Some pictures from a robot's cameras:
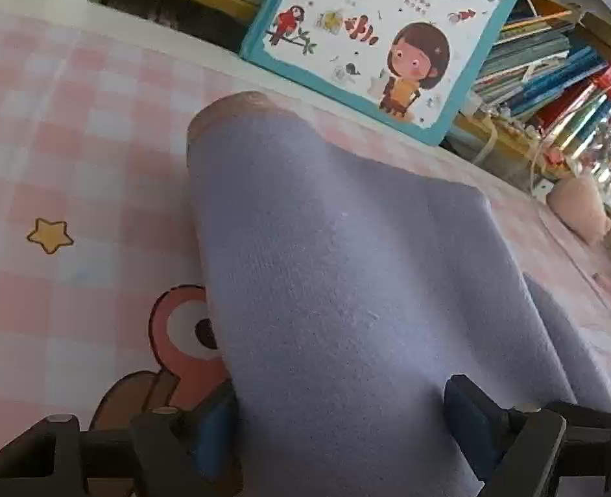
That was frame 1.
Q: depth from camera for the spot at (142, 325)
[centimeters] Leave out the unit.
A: 18.0
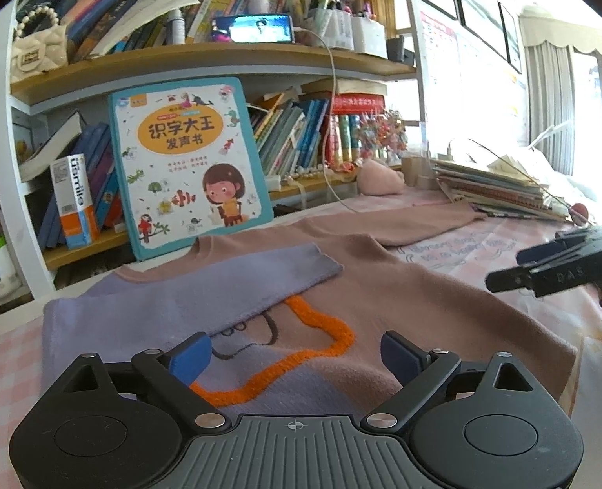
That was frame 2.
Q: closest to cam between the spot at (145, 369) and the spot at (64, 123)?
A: spot at (145, 369)
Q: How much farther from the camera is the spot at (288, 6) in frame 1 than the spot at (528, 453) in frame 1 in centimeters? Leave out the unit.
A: 33.3
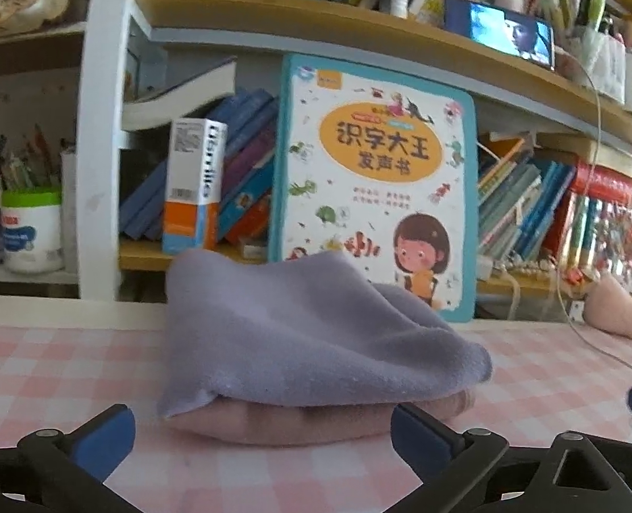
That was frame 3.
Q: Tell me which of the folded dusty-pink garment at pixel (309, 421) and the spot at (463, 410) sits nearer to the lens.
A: folded dusty-pink garment at pixel (309, 421)
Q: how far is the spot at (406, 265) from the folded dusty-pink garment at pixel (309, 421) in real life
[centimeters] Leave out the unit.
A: 27.1
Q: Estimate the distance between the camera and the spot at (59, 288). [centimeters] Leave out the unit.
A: 44.2
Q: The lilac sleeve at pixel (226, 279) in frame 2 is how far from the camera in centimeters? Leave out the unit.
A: 28.4
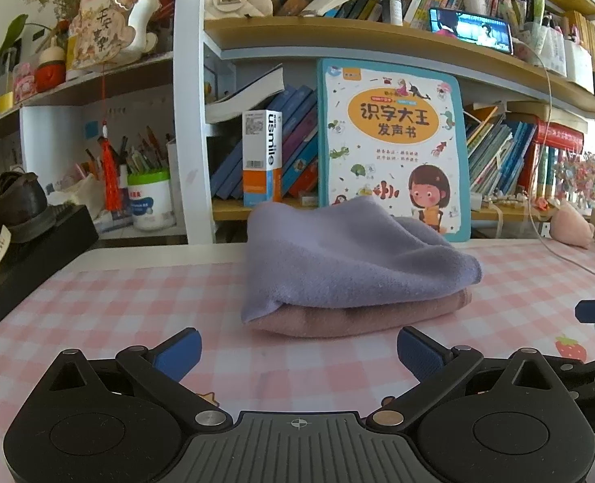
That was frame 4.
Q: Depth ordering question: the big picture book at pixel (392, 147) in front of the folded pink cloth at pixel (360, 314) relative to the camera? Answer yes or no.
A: No
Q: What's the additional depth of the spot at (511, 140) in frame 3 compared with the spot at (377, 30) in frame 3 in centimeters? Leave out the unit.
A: 12.4
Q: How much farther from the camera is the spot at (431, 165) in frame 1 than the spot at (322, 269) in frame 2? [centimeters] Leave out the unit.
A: 18.1
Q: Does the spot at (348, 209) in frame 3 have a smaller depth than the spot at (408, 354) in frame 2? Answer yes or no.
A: No
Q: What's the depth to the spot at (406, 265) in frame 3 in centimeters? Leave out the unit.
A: 45.7
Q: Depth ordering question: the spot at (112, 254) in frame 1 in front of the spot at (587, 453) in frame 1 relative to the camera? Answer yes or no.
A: No
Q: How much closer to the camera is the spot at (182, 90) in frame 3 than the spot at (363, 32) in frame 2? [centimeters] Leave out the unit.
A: 11.4
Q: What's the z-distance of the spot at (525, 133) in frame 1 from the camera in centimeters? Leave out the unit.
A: 61.1
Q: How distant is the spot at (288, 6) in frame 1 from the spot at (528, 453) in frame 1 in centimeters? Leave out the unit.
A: 42.4
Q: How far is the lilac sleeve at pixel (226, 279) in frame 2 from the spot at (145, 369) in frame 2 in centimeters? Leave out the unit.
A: 21.0
